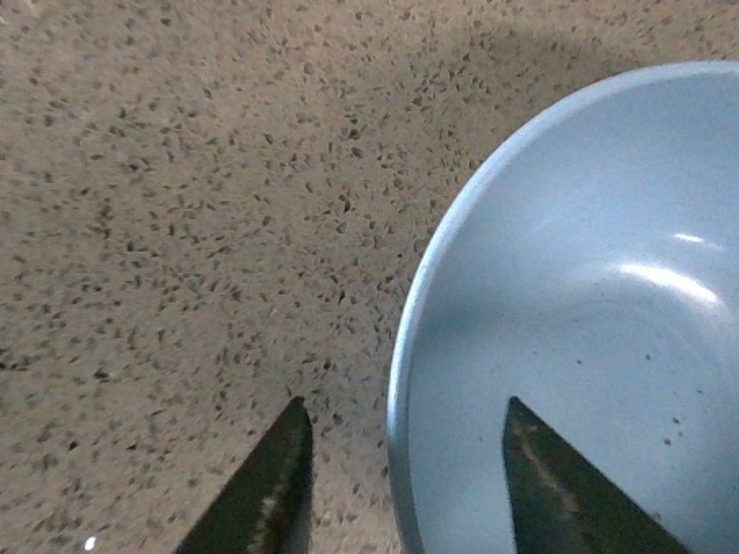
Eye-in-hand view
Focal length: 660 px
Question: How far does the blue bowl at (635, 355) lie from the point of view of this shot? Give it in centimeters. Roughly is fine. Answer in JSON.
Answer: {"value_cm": 16}

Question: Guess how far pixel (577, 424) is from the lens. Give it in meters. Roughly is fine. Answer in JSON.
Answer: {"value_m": 0.15}

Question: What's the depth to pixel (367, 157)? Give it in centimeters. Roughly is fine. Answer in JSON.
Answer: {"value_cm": 17}

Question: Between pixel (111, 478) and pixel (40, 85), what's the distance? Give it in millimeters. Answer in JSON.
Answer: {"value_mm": 96}

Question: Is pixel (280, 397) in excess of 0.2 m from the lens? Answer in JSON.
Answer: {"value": false}

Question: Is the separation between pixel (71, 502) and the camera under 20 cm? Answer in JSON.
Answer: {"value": true}

